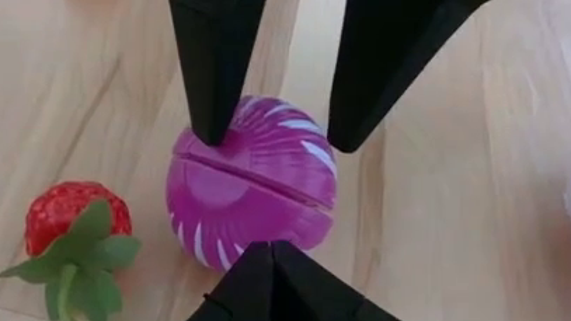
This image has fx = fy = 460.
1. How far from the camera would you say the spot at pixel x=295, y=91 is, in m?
0.203
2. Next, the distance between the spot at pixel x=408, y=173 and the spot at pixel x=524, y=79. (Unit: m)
0.095
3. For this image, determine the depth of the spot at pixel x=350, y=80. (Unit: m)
0.152
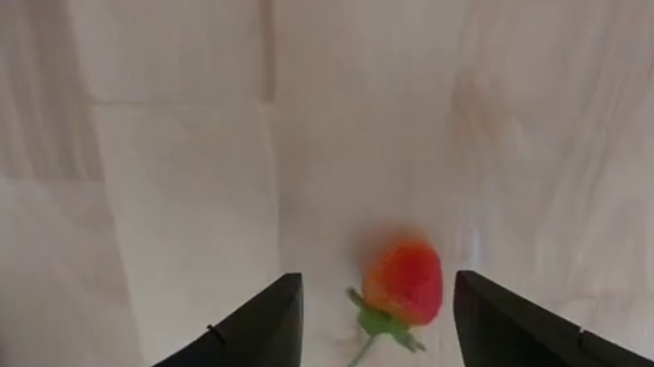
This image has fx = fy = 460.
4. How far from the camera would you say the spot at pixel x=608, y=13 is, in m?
0.117
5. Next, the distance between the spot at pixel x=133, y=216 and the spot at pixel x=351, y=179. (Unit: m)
0.063
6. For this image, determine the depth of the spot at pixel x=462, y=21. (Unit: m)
0.116
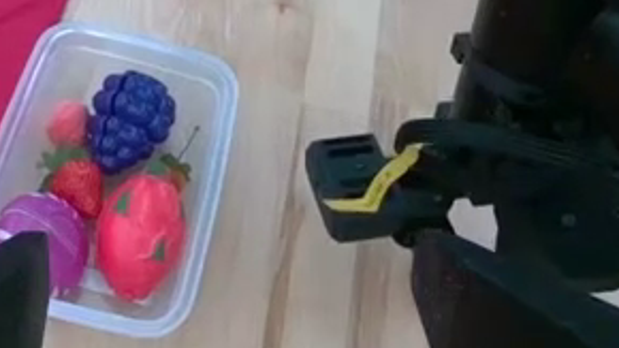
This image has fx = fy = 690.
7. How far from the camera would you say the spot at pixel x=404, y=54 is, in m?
0.524
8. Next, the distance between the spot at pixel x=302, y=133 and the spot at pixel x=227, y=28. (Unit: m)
0.095
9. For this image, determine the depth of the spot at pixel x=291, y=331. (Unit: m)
0.402
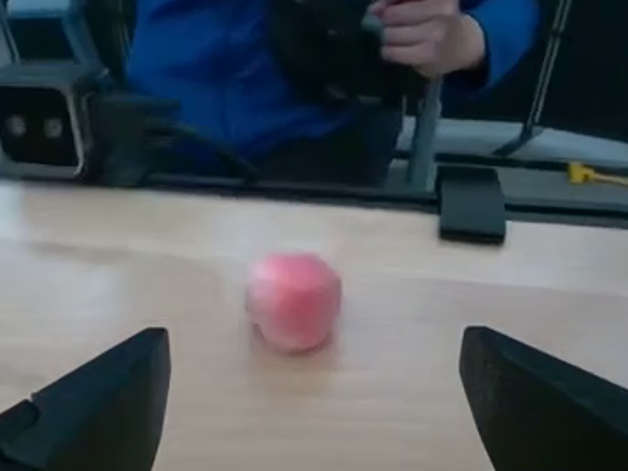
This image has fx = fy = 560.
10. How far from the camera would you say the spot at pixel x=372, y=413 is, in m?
0.156
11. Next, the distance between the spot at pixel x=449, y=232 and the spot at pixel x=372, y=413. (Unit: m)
0.094
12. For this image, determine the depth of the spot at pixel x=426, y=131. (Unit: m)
0.915
